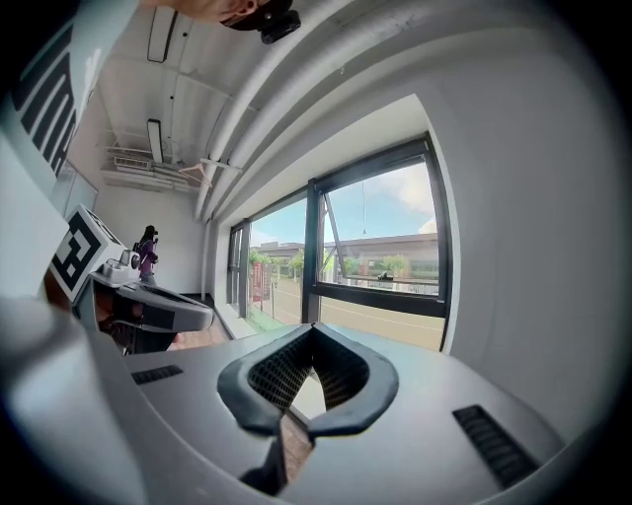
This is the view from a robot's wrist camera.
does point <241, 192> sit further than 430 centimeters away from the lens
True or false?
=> false
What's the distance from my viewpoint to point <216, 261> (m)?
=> Approximately 2.795 meters.
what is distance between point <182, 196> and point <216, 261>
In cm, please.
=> It's about 200.9 centimeters.
